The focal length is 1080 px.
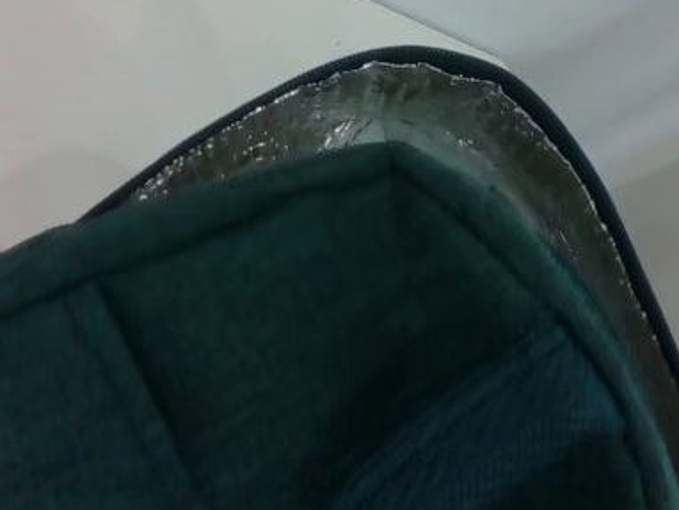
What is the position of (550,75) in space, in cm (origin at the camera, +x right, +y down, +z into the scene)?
(19.8, -16.9, 100.2)

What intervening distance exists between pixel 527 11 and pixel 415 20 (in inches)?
4.51

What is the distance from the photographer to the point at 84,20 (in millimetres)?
443

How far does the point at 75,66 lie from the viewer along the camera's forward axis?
1.396 ft

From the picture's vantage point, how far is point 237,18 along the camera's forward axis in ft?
1.809

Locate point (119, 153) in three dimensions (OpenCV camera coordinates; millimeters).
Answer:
(-86, -40, 428)

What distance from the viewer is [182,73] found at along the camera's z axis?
48.8 cm

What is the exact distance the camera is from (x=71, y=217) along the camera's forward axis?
15.40 inches

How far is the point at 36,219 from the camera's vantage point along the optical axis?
375mm

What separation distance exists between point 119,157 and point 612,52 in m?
0.686

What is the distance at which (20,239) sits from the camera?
1.202ft

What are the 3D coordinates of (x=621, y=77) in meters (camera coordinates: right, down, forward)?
(0.289, -0.182, 1.094)

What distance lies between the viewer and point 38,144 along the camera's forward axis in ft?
1.280

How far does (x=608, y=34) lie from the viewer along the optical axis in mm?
949
